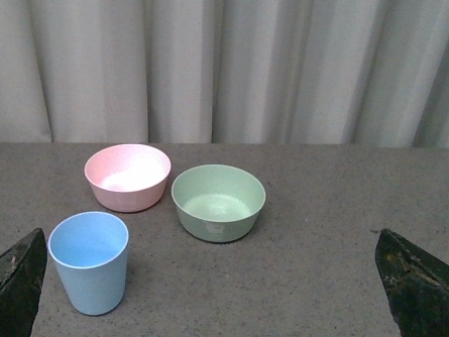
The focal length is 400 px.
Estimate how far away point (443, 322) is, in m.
0.078
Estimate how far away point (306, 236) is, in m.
0.508
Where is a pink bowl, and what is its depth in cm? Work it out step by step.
Pixel: (127, 175)
Opposite edges: (87, 178), (166, 178)
Apparent size = 166 - 87 = 79 px
True size ≈ 11.3 cm
Depth = focal length * true size / apparent size = 400 * 11.3 / 79 = 57.2 cm
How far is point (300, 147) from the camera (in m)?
0.710
